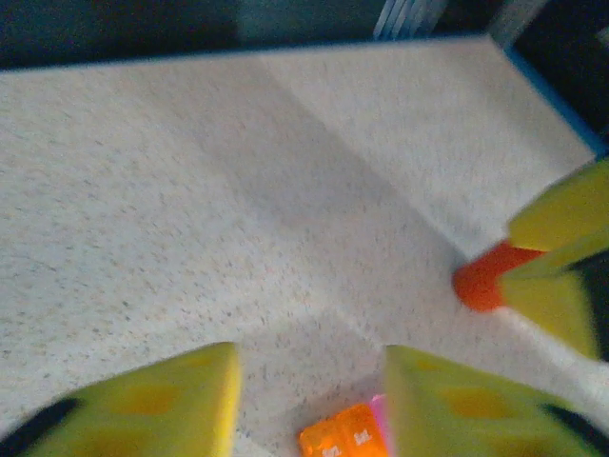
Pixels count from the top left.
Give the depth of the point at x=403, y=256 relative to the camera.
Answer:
approx. 37.6 centimetres
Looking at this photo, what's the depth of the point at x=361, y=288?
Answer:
approx. 34.6 centimetres
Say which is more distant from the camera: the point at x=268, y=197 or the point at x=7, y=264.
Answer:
the point at x=268, y=197
